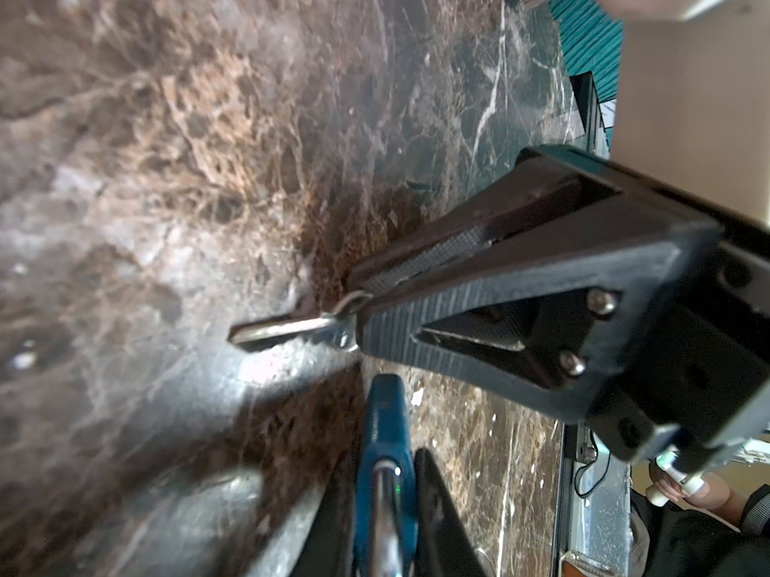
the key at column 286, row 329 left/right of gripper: Left.
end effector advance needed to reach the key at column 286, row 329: 0.015 m.
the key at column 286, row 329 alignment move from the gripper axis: 0.025 m to the left, 0.033 m up.
